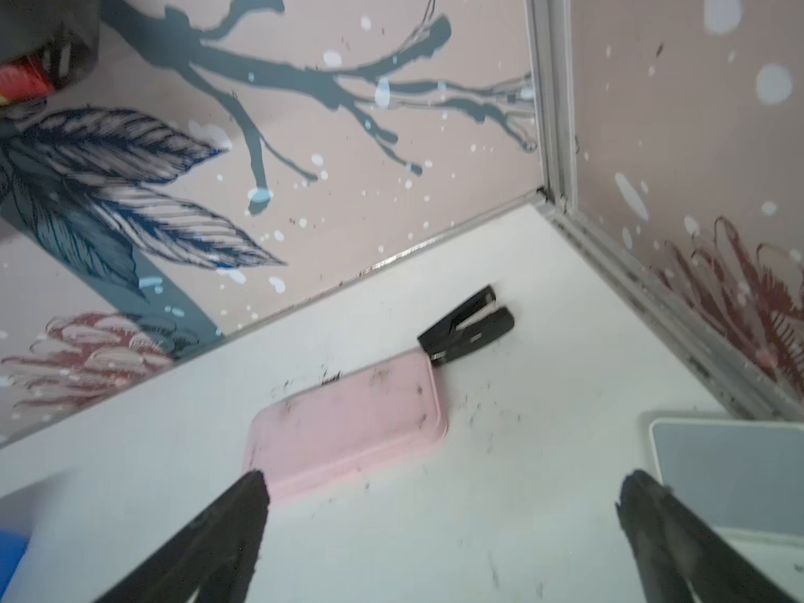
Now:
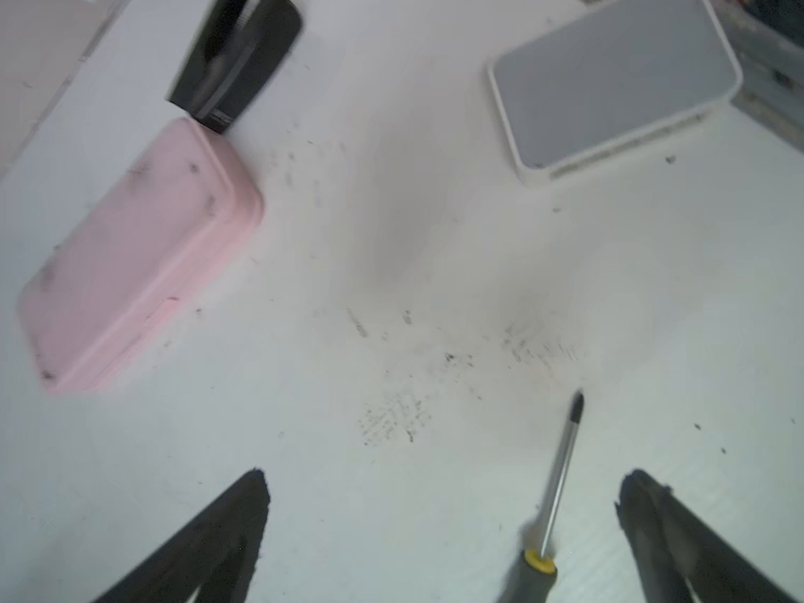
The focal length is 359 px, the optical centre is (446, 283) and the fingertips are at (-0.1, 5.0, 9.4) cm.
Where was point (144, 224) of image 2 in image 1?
[370, 409]
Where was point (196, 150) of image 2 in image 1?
[425, 378]
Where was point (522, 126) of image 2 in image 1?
[673, 481]
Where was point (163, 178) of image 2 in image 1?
[395, 385]
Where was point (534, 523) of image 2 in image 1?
out of view
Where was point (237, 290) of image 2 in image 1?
[403, 485]
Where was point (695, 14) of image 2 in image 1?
out of view
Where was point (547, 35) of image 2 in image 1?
[701, 425]
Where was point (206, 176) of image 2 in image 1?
[426, 399]
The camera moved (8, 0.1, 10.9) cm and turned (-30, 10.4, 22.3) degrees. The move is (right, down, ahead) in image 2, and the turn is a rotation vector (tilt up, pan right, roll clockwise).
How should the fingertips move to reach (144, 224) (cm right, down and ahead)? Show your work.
In image 1: (370, 409)
Lens distortion: small
With the camera's turn undone = (370, 409) rotated by (30, -10.4, -22.3) degrees = (323, 253)
Disparity in x = 323 - 144 = 179 px
Pixels from centre = 323 - 446 = -123 px
Depth = (focal length · move right - pixels from centre · move ahead) / disparity = (359 · 8 - (-123) · 10.9) / 179 = (2872 - (-1340.7)) / 179 = 4212.7 / 179 = 23.5 cm
Right of the camera ≈ -19.8 cm
Down from the camera ≈ -3.7 cm
From the fingertips = (right, down, depth) - fingertips = (-19.8, -3.7, 23.5) - (-0.1, 5.0, 9.4) = (-19.7, -8.7, 14.1) cm
Is that point where the fingertips would close? no
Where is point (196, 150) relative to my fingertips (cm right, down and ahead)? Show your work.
In image 1: (425, 378)
Lens distortion: small
With the camera's turn undone = (425, 378) rotated by (30, -10.4, -22.3) degrees = (360, 204)
Disparity in x = 360 - 196 = 164 px
Pixels from centre = 360 - 446 = -86 px
Depth = (focal length · move right - pixels from centre · move ahead) / disparity = (359 · 8 - (-86) · 10.9) / 164 = (2872 - (-937.4)) / 164 = 3809.4 / 164 = 23.2 cm
Right of the camera ≈ -16.2 cm
Down from the camera ≈ -8.1 cm
From the fingertips = (right, down, depth) - fingertips = (-16.2, -8.1, 23.2) - (-0.1, 5.0, 9.4) = (-16.1, -13.1, 13.8) cm
Is that point where the fingertips would close? no
